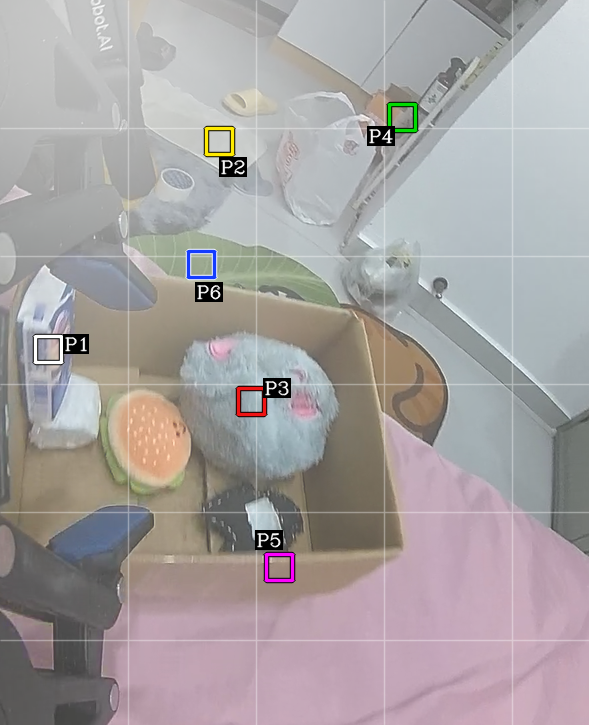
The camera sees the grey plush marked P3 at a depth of 26 centimeters.
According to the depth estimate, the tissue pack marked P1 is 21 centimeters from the camera.
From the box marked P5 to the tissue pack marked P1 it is 14 centimeters.
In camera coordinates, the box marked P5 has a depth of 21 centimeters.
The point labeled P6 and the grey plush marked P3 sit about 84 centimeters from each other.
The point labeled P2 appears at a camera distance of 136 centimeters.
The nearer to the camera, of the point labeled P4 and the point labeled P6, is the point labeled P6.
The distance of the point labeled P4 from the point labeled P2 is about 68 centimeters.
